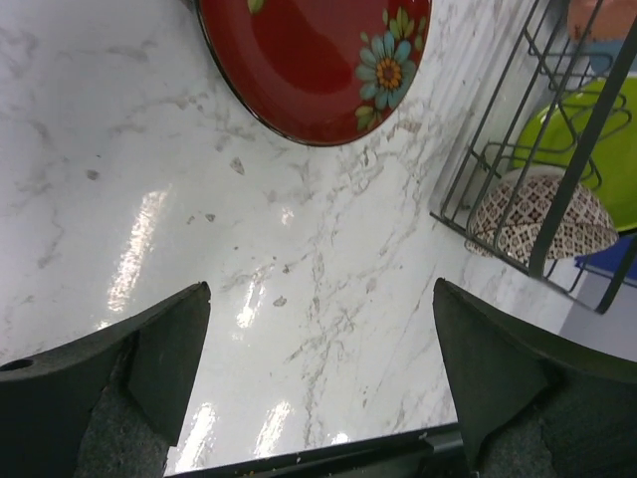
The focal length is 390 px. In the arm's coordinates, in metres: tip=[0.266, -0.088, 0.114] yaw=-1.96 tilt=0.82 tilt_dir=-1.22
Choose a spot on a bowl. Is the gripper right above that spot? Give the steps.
Bowl: at (587, 231)
Spot straight below the gripper: (209, 222)
Offset right in the picture ≈ 0.263 m
Offset up in the picture ≈ -0.034 m
Picture right, in the arm's axes = (cos(yaw), sin(yaw)) = (cos(-1.96), sin(-1.96)) = (-0.379, -0.925)
Picture up, in the arm's axes = (-sin(yaw), cos(yaw)) = (0.925, -0.379)
Move = offset right · picture right + offset up · picture up = 0.263 · (-0.379, -0.925) + (-0.034) · (0.925, -0.379) = (-0.131, -0.230) m
New position = tip + move = (0.266, -0.088) + (-0.131, -0.230) = (0.135, -0.318) m
Distance to move = √((-0.131)² + (-0.230)²) = 0.265 m
Lined up (within 0.02 m)? 0.265 ≥ 0.02, so no
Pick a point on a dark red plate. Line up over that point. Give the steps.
Dark red plate: at (321, 70)
Spot straight below the gripper: (209, 222)
Offset right in the picture ≈ 0.076 m
Offset up in the picture ≈ 0.083 m
Picture right, in the arm's axes = (cos(yaw), sin(yaw)) = (cos(-1.96), sin(-1.96)) = (-0.379, -0.925)
Picture up, in the arm's axes = (-sin(yaw), cos(yaw)) = (0.925, -0.379)
Move = offset right · picture right + offset up · picture up = 0.076 · (-0.379, -0.925) + 0.083 · (0.925, -0.379) = (0.048, -0.102) m
New position = tip + move = (0.266, -0.088) + (0.048, -0.102) = (0.314, -0.190) m
Distance to move = √(0.048² + (-0.102)²) = 0.113 m
Lined up already (within 0.02 m)? 0.113 ≥ 0.02, so no
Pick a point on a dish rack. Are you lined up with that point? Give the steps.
Dish rack: at (558, 59)
Spot straight below the gripper: (209, 222)
Offset right in the picture ≈ 0.395 m
Offset up in the picture ≈ 0.102 m
Picture right, in the arm's axes = (cos(yaw), sin(yaw)) = (cos(-1.96), sin(-1.96)) = (-0.379, -0.925)
Picture up, in the arm's axes = (-sin(yaw), cos(yaw)) = (0.925, -0.379)
Move = offset right · picture right + offset up · picture up = 0.395 · (-0.379, -0.925) + 0.102 · (0.925, -0.379) = (-0.055, -0.404) m
New position = tip + move = (0.266, -0.088) + (-0.055, -0.404) = (0.211, -0.492) m
Distance to move = √((-0.055)² + (-0.404)²) = 0.408 m
Lined up (within 0.02 m)? 0.408 ≥ 0.02, so no
